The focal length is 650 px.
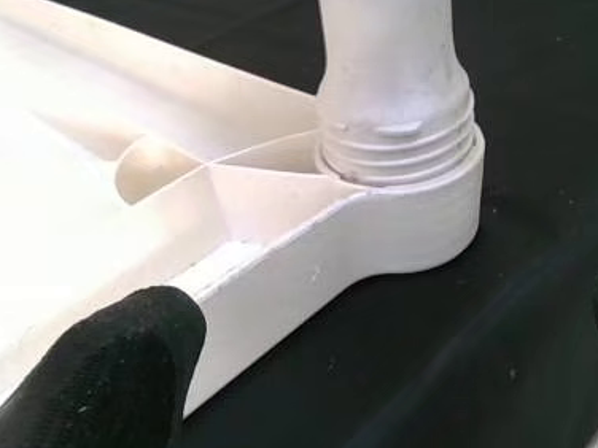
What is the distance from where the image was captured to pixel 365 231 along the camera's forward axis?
21.6 centimetres

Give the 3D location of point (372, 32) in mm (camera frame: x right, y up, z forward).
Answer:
(23, 59, 198)

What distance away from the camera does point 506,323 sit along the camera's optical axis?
0.713ft

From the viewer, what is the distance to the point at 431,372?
0.663 feet

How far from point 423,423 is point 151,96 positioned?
22.2 centimetres

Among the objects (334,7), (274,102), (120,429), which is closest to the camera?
(120,429)

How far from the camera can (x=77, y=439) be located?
0.067 meters

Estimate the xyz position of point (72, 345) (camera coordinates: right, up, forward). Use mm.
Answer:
(-26, -14, 79)

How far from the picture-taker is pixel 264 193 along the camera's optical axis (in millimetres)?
231

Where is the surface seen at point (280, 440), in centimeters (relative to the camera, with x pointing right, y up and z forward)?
(-0.5, -6.2, 18.9)

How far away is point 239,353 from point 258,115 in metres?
0.124

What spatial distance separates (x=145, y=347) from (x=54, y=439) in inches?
0.71

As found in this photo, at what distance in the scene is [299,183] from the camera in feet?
0.731

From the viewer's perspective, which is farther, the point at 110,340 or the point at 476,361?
the point at 476,361

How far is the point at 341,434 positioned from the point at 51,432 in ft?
0.440

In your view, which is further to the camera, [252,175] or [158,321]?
[252,175]

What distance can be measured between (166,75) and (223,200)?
127 millimetres

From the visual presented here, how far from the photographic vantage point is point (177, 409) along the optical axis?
92 millimetres

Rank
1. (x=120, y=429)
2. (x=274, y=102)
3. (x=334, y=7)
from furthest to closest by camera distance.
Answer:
(x=274, y=102) > (x=334, y=7) > (x=120, y=429)

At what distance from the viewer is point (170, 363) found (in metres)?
0.089

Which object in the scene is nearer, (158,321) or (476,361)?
(158,321)

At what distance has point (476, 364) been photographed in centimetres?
20.9

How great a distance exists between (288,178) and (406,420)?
0.288 feet
